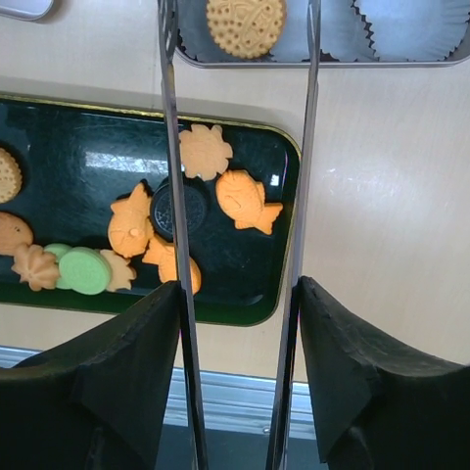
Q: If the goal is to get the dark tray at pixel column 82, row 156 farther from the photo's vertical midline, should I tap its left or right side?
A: right
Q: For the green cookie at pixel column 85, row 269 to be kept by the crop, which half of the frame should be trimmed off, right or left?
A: right
